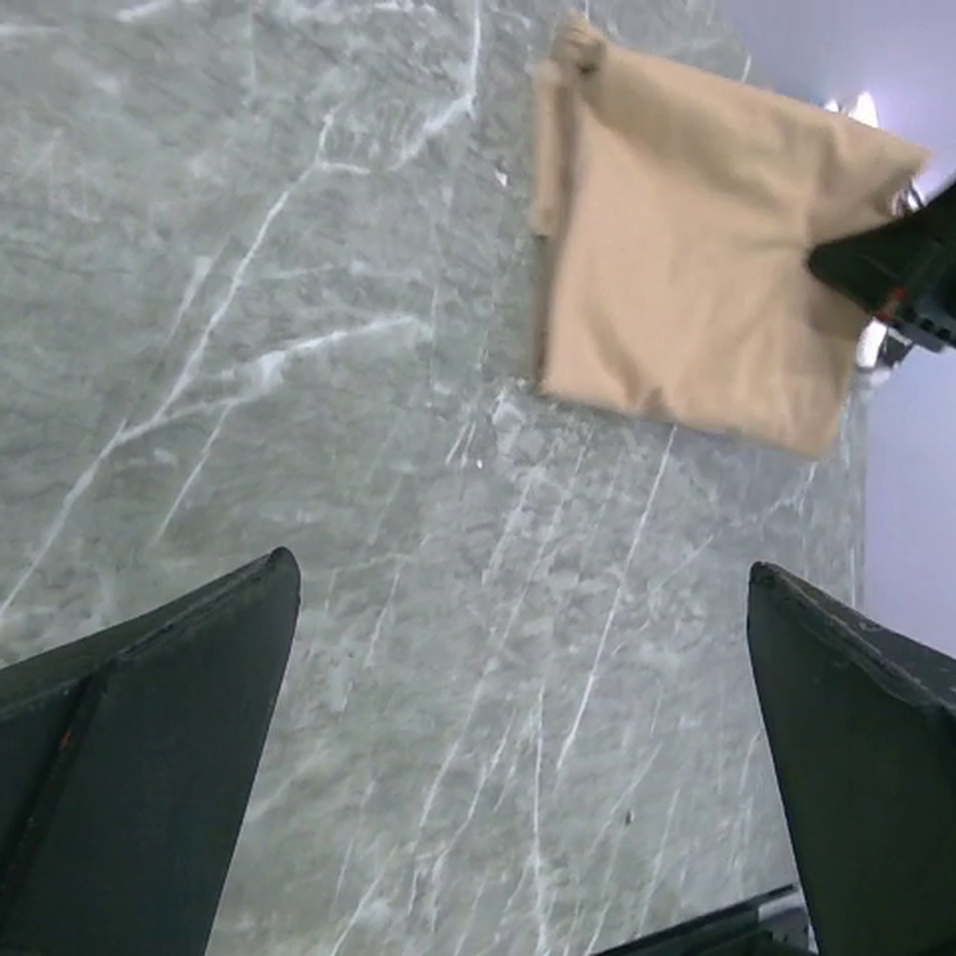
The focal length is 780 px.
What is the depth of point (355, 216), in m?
0.346
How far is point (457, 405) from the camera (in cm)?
38.7
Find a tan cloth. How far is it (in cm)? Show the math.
Position in the image: (694, 184)
Edge pixels: (635, 413), (742, 84)
Size in the image = √((742 - 635)² + (413 - 84)²) = 346 px
Real size ≈ 20.3 cm
Distance = focal length · real size / size in the image = 780 · 20.3 / 346 = 45.8 cm
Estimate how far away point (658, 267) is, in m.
0.474
